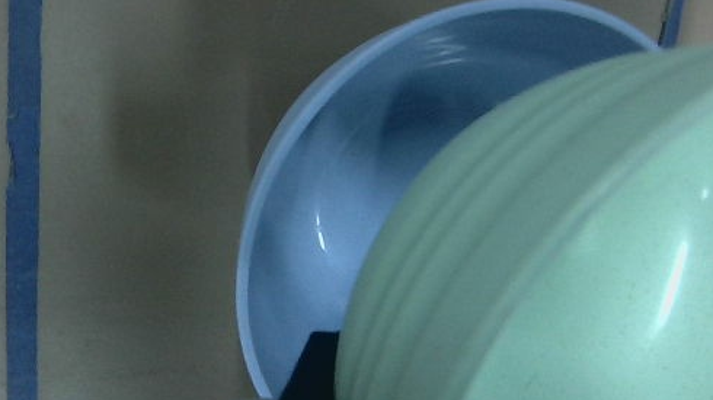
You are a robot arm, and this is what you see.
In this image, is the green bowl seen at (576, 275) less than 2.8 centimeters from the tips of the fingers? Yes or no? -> No.
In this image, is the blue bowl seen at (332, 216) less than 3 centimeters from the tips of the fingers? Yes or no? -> No.
